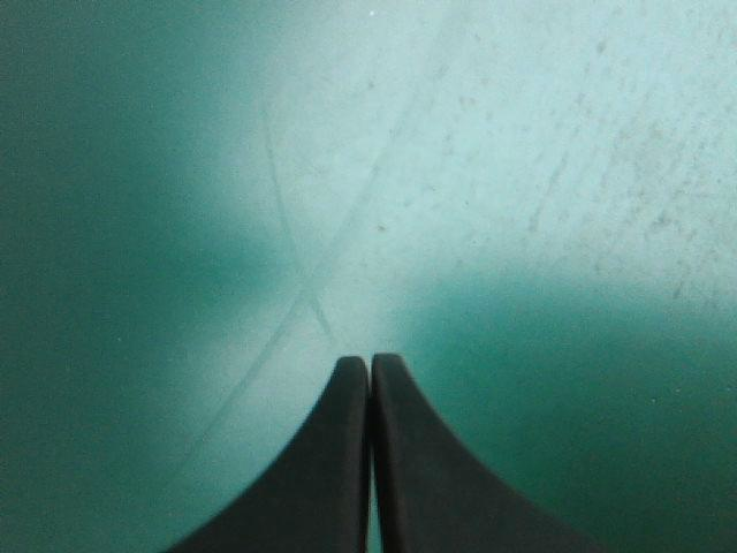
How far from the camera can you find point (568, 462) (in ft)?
0.82

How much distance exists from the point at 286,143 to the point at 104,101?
0.190ft

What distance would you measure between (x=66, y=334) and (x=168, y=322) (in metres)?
0.03

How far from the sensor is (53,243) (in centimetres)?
18.2

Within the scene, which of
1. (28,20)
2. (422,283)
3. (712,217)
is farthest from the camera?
(712,217)

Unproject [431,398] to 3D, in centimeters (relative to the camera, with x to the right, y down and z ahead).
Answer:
(2.7, 6.0, 22.8)

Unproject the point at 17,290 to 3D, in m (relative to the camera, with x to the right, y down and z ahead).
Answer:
(-0.109, 0.013, 0.181)

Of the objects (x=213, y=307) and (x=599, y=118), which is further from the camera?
(x=599, y=118)

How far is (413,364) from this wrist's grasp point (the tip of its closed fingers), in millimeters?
106

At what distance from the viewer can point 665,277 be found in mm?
253

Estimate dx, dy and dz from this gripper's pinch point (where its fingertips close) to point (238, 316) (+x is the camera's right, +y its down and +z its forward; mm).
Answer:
(-46, -7, 82)

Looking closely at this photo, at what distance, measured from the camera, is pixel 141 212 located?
18.8 cm

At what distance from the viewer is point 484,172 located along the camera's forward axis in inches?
8.69

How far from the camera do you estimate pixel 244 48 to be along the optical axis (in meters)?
0.19

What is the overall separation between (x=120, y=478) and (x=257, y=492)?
0.15 metres

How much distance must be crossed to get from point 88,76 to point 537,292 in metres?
0.18

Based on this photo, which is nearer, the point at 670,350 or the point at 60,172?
the point at 60,172

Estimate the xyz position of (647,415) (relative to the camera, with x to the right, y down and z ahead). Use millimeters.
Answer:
(128, 76, 260)

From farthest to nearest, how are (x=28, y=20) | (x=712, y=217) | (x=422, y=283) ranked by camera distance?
(x=712, y=217) > (x=422, y=283) > (x=28, y=20)

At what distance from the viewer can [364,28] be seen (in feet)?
0.65

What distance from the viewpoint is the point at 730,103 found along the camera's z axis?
0.25m

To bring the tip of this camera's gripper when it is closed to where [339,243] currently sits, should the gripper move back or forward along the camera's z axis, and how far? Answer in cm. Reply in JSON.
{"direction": "forward", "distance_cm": 8.8}

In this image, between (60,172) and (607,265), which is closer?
(60,172)

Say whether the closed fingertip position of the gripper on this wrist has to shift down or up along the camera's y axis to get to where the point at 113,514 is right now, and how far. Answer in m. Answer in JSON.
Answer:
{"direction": "down", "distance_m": 0.061}

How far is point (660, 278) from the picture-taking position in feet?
0.83

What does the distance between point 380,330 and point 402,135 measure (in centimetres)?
7.4

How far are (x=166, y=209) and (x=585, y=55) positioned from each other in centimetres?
16.9
